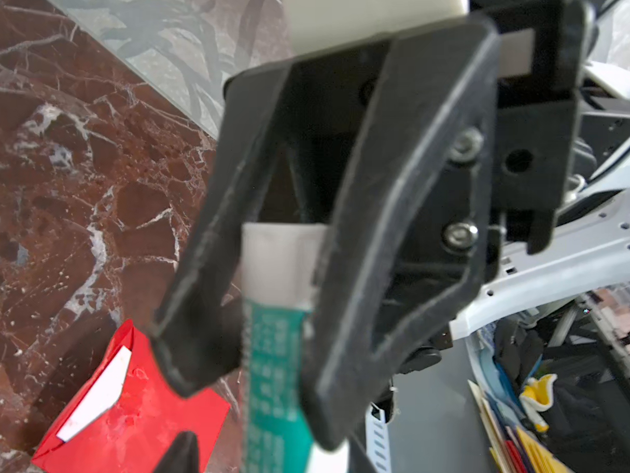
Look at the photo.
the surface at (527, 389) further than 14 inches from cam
Yes
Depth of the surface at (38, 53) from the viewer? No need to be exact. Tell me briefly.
It's 15 inches away.
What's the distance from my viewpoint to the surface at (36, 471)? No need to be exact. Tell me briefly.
It's roughly 7 inches from the lens.
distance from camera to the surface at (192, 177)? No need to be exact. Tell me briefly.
Roughly 18 inches.
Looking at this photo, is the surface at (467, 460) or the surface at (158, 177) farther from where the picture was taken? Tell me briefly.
That's the surface at (467, 460).
